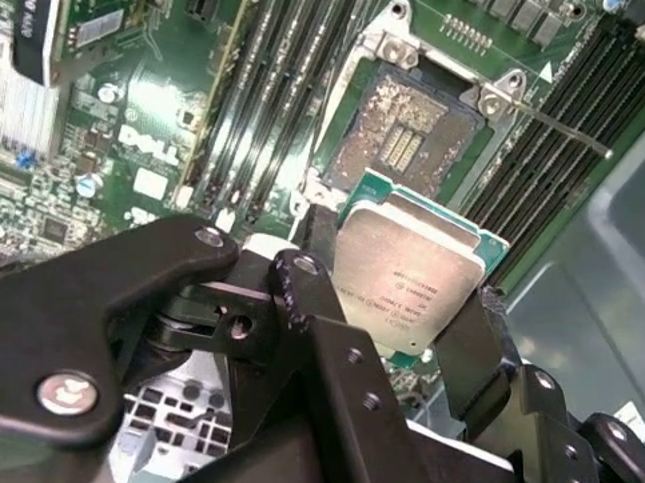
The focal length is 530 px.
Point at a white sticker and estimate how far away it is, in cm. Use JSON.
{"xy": [151, 184], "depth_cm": 24.4}
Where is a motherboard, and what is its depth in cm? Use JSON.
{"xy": [103, 110], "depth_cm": 22.4}
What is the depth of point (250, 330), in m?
0.109
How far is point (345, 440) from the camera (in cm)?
6.9
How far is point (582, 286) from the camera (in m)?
0.232
